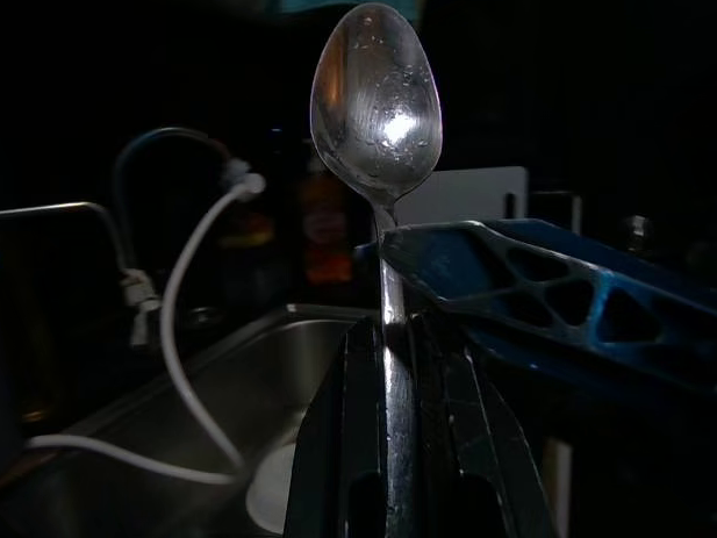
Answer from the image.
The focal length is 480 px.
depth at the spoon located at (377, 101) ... 5.2 inches
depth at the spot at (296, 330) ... 28.4 inches
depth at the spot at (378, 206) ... 5.1 inches
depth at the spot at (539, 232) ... 3.8 inches
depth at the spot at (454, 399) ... 3.0 inches
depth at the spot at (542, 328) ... 3.5 inches
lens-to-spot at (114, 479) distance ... 19.6 inches
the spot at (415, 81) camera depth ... 5.2 inches
